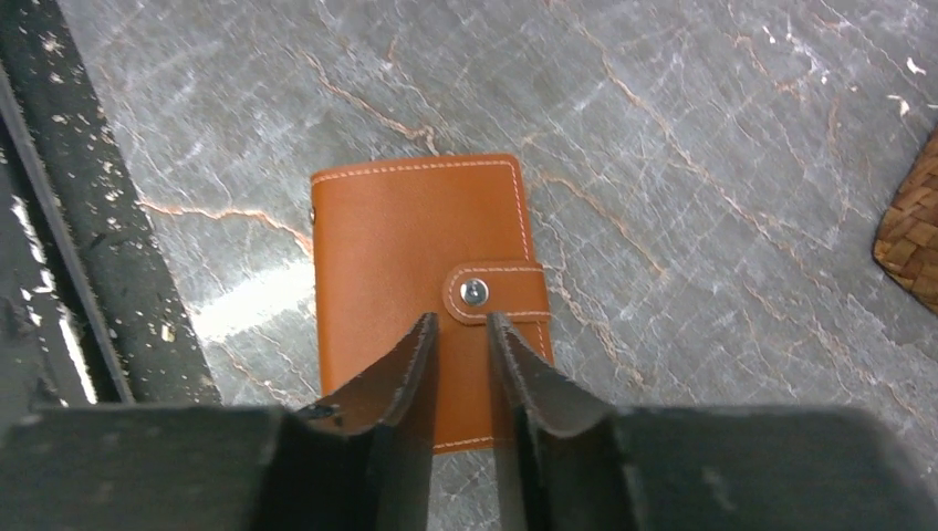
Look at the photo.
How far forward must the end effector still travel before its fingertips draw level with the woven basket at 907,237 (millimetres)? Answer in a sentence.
Along the tool axis, the woven basket at 907,237 sits beyond the tool tip by 54 millimetres.
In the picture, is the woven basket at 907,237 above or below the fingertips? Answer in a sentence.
The woven basket at 907,237 appears above the fingertips in the picture.
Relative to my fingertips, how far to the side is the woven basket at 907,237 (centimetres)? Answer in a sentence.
The side offset from the fingertips to the woven basket at 907,237 works out to 18.5 centimetres right.
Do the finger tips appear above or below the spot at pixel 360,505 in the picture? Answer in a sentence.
In the picture, the finger tips are above the spot at pixel 360,505.
